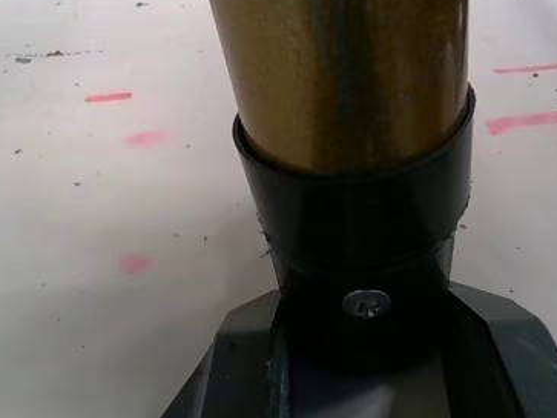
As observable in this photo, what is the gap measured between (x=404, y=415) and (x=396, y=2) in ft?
0.195

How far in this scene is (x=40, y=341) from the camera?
0.102 meters

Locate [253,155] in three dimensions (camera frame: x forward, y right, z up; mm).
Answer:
(72, -3, 6)

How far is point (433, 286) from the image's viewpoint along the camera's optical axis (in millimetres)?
82

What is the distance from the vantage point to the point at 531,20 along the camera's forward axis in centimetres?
16.9

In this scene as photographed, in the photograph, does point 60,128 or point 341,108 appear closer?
point 341,108

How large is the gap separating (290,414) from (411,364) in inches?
0.83

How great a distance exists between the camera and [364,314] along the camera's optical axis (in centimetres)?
8.1

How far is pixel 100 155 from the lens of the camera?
13.4 cm

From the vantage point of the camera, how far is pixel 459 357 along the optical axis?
0.082 metres

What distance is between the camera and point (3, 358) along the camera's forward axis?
100mm

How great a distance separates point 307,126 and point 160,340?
0.051 m

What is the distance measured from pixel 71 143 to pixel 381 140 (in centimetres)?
9.2

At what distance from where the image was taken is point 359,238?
0.072 metres

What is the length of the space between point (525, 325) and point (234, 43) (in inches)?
1.88

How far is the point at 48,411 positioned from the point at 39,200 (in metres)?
0.048

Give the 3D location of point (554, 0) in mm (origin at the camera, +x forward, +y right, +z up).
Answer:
(175, 80, 60)

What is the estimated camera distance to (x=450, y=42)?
63 millimetres

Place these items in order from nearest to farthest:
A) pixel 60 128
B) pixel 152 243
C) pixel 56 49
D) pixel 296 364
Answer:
pixel 296 364 < pixel 152 243 < pixel 60 128 < pixel 56 49

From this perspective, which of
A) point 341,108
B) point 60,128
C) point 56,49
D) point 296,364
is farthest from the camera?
point 56,49

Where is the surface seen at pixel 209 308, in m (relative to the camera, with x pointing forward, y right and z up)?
(0.103, -0.012, -0.017)

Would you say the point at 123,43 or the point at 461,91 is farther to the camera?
the point at 123,43

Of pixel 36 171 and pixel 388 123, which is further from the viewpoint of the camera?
pixel 36 171
